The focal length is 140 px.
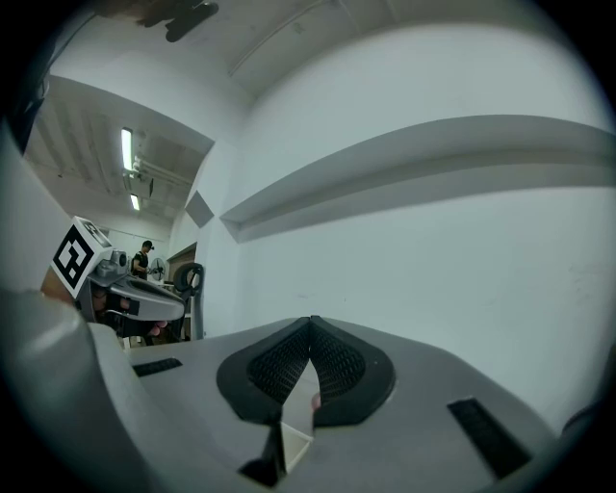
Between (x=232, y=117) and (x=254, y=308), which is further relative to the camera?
(x=232, y=117)

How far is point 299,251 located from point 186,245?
1857mm

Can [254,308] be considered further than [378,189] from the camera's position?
Yes

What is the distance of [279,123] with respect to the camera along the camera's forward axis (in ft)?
2.105

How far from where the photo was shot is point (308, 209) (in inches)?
24.32

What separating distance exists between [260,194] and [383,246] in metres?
0.542

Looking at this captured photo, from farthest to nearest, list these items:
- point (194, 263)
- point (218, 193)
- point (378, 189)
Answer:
point (218, 193) > point (194, 263) > point (378, 189)

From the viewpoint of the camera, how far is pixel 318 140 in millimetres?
437

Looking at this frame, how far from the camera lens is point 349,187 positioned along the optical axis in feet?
1.701

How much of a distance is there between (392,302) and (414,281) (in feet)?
0.284

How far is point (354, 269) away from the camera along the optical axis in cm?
45.6

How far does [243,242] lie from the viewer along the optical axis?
89.3cm

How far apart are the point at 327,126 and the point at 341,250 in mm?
443

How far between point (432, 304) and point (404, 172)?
1.356 feet

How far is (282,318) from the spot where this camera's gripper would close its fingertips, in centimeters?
56.0

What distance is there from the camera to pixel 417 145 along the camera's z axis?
318 millimetres

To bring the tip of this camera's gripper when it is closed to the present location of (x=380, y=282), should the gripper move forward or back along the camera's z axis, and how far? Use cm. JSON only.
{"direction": "forward", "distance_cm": 29.4}

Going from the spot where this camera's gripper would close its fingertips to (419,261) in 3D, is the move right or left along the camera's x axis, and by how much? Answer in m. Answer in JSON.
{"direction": "right", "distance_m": 0.312}

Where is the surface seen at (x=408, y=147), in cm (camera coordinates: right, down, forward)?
(29.3, -29.0, 33.3)

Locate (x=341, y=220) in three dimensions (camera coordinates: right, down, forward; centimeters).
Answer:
(11.5, -9.0, 51.6)

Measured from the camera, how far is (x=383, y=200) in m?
0.437

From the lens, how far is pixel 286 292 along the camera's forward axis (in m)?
0.605

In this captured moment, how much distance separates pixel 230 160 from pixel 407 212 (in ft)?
3.857

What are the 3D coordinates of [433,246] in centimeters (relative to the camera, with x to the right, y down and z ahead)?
(34.2, 0.1, 33.0)

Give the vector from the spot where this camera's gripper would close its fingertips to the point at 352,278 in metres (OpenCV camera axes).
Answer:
(0.147, 0.054, 0.347)

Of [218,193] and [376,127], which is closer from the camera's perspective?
[376,127]

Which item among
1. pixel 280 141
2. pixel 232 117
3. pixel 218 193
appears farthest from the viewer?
pixel 232 117
